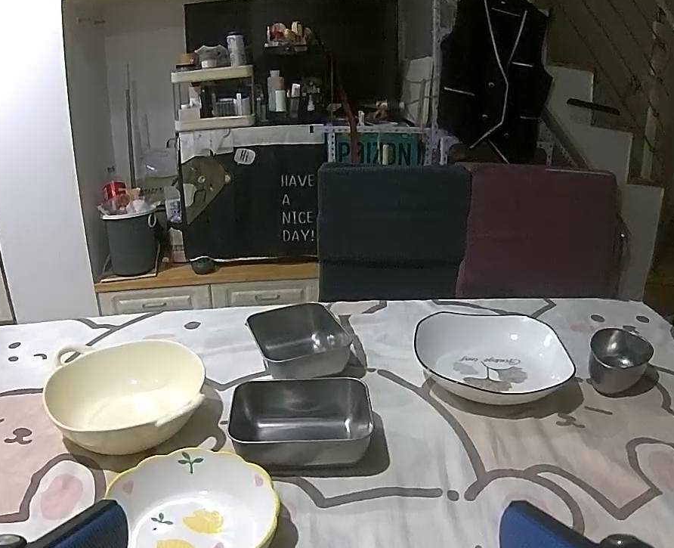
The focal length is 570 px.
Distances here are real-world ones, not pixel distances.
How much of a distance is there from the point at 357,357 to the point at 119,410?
0.298 metres

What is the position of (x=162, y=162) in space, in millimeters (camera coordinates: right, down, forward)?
(-825, -556, 2604)

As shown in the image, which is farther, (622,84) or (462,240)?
(622,84)

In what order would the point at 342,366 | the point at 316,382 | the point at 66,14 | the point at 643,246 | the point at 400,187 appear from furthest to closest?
the point at 643,246 → the point at 66,14 → the point at 400,187 → the point at 342,366 → the point at 316,382

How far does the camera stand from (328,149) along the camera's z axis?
224.9cm

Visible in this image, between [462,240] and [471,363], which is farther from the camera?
[462,240]

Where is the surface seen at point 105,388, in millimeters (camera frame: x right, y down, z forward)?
(-272, 127, 613)

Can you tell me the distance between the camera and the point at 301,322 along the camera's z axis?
0.735 meters

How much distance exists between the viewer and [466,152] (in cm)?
223.7

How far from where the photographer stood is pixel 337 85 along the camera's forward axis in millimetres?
2366

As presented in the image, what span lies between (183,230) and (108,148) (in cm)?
59.4

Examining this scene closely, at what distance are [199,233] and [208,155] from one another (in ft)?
1.141

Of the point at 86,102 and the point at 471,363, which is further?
the point at 86,102

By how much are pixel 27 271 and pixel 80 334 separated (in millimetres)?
1773

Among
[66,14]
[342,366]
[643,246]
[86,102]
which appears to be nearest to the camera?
[342,366]

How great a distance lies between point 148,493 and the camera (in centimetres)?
44.0

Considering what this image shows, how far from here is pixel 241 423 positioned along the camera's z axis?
533mm

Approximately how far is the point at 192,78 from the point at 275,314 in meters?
1.736

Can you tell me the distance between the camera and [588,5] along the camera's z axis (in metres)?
2.087

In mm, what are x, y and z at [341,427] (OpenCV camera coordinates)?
(5, 157, 566)

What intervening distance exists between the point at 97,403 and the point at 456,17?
1.990 m

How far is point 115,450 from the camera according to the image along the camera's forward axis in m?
0.495

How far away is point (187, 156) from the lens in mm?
2265
